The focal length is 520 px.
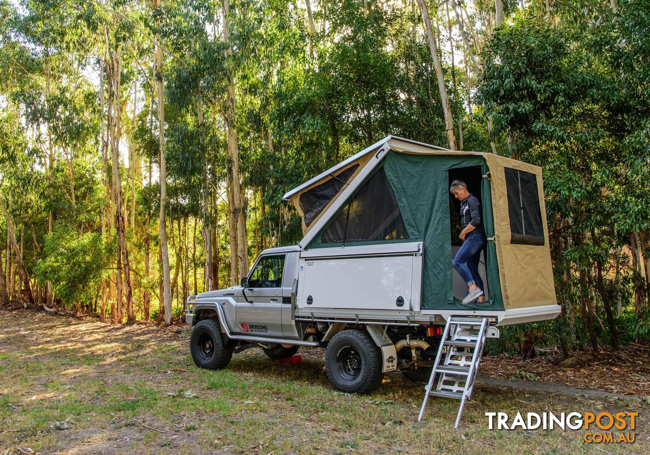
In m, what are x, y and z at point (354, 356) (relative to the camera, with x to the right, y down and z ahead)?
(0.40, 1.76, 7.03)

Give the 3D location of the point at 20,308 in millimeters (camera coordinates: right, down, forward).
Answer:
(-13830, 3681, 23531)

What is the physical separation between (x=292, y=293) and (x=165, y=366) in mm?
3309

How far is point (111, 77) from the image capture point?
64.3 ft

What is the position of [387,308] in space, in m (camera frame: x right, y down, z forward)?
(0.79, 1.02, 6.52)

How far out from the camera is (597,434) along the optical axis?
5.12m

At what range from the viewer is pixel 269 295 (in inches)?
318

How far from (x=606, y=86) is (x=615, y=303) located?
15.6 ft

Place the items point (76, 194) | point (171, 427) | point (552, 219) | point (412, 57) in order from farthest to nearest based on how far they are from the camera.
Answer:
1. point (76, 194)
2. point (412, 57)
3. point (552, 219)
4. point (171, 427)

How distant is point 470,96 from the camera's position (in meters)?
11.6

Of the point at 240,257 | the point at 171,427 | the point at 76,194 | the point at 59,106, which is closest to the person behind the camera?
the point at 171,427

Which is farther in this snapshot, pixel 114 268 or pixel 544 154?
pixel 114 268

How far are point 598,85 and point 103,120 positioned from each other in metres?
17.5

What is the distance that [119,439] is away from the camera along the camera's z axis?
5.00 meters

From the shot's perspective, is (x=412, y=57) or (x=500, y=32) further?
(x=412, y=57)

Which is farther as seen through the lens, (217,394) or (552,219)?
(552,219)

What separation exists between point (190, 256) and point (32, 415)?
25.8 metres

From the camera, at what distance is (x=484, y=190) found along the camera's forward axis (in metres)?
6.12

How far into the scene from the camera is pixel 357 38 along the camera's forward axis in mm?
14242

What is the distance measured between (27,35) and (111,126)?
5513 mm

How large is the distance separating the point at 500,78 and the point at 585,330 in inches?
211

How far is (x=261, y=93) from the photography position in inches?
704

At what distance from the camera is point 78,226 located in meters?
27.8
